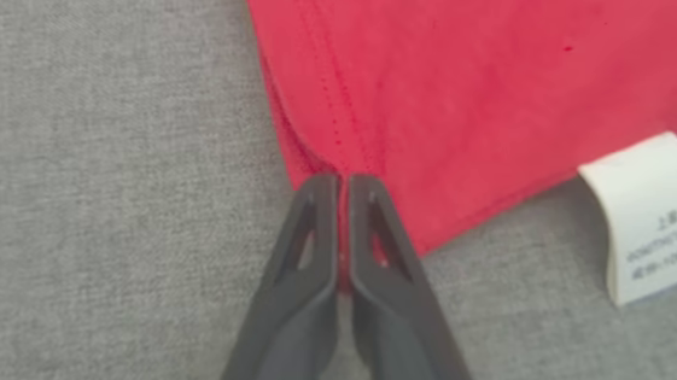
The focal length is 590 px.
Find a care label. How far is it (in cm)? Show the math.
Pixel: (653, 215)
Edge pixels: (632, 147), (673, 285)
Size in the image = sqrt((673 - 632)**2 + (285 - 147)**2) = 144 px
Physical size ~ 2.9 cm
Depth = focal length * physical size / size in the image = 590 * 2.9 / 144 = 11.9 cm
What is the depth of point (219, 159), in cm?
12.5
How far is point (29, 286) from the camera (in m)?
0.110
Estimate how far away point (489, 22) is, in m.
0.145
